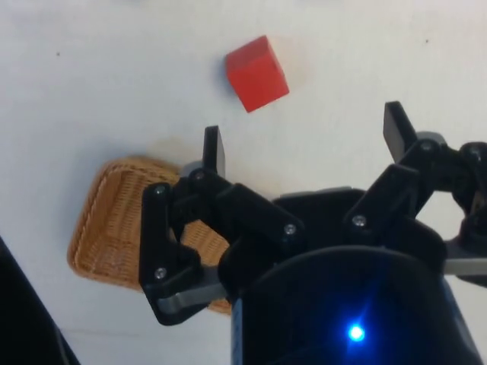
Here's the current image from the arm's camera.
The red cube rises 52 mm from the table.
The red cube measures 51 mm across.
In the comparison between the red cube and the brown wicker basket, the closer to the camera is the red cube.
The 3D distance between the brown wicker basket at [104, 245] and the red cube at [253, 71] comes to 319 mm.
